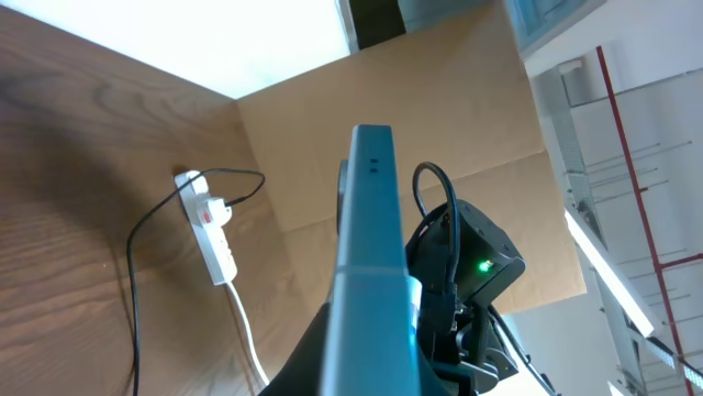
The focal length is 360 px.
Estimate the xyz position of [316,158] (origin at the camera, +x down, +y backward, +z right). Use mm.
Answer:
(-114, -1029, -108)

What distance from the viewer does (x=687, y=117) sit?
2.881 m

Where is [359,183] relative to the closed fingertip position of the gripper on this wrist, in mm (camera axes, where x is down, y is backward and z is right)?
(-38, -2, 2)

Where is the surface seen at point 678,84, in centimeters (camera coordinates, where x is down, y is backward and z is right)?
(-92.6, -286.0, 262.0)

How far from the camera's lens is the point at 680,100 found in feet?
9.424

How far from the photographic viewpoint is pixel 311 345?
7.0 cm

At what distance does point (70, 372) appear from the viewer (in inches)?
13.43

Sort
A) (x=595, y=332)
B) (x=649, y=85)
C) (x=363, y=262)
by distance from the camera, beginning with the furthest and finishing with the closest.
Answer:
(x=595, y=332), (x=649, y=85), (x=363, y=262)

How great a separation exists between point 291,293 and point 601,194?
3.116 meters

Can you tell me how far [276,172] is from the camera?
3.447ft

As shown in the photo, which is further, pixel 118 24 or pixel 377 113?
pixel 377 113

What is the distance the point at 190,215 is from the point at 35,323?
11.77 inches

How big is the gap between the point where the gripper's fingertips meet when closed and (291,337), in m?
0.885

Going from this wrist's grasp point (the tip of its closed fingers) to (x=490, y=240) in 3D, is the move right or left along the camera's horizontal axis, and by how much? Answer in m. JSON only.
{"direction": "right", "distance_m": 0.097}

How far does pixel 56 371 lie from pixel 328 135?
2.594ft

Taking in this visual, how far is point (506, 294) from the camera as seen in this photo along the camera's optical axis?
100.9 centimetres

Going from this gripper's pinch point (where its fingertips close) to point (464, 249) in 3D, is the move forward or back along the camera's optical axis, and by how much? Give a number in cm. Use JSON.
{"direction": "forward", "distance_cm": 15.0}

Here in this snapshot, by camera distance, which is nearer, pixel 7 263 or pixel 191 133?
pixel 7 263

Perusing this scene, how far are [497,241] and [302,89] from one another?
0.855m

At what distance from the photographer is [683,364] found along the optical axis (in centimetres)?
270.8

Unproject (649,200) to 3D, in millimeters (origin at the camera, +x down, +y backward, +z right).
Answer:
(17, -3008, 2516)

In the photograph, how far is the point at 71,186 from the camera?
0.405 metres

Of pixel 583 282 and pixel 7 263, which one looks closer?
pixel 7 263

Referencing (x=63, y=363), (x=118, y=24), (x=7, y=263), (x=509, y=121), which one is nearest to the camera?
(x=7, y=263)

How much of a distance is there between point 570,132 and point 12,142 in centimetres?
362.6

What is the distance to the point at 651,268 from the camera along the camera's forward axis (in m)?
3.076

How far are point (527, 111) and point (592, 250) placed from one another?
270.8 centimetres
